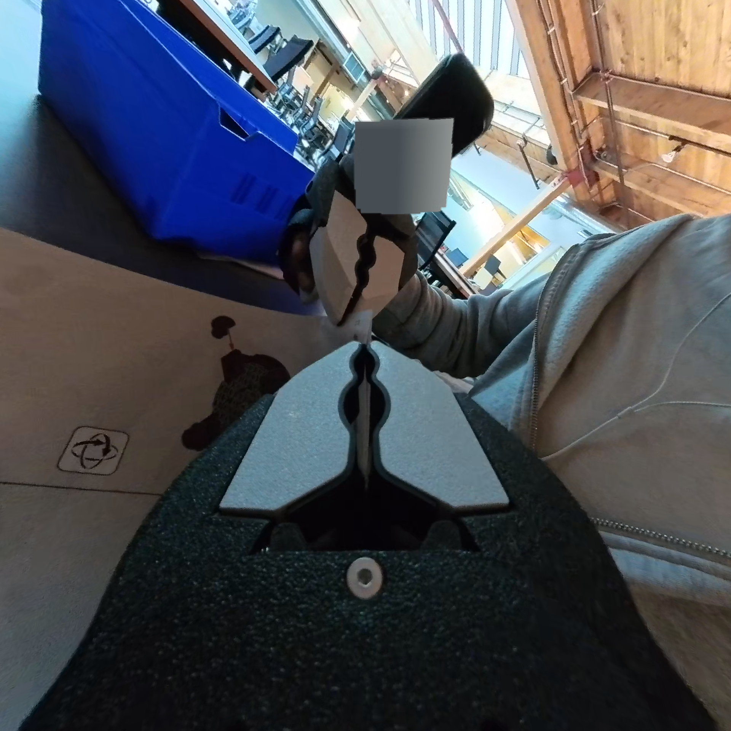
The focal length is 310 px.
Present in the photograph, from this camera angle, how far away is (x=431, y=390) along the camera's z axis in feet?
0.32

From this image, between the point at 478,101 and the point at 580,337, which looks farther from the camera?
the point at 580,337

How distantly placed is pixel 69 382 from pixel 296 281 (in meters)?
0.14

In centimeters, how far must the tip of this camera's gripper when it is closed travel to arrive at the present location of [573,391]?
20.7

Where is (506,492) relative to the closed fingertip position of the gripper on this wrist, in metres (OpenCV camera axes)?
(0.031, 0.036, -0.078)

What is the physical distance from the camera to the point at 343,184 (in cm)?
20.1

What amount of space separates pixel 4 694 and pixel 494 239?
18.626ft

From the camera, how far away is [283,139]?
1.413ft

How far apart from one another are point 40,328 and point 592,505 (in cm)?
32.7

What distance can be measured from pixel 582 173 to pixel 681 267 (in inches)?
229.95

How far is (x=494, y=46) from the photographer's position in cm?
421.7

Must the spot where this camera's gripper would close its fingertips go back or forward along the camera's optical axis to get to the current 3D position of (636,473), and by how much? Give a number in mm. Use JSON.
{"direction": "forward", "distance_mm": 57}

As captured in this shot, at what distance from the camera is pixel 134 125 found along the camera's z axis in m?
0.20

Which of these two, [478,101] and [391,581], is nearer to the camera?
[391,581]

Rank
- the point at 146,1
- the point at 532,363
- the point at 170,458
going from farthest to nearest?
the point at 146,1
the point at 532,363
the point at 170,458

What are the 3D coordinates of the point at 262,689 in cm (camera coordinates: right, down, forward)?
(-1.3, 4.1, 3.9)

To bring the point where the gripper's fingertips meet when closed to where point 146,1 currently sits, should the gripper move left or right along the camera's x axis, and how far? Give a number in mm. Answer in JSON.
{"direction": "left", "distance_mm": 1189}

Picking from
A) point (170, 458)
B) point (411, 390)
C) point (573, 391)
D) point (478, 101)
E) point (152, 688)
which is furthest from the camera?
point (573, 391)

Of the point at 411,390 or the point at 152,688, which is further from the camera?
the point at 411,390

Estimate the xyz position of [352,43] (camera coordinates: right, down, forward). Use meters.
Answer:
(-0.205, -5.170, 4.926)

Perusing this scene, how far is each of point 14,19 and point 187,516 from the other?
551 millimetres

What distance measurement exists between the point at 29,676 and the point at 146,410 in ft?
0.30

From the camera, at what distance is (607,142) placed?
13.692 ft

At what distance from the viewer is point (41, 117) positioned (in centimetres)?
23.5

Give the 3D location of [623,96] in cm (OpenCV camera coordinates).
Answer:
(281.3, -293.7, 334.4)

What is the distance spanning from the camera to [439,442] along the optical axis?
79mm

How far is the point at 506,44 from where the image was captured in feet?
13.39
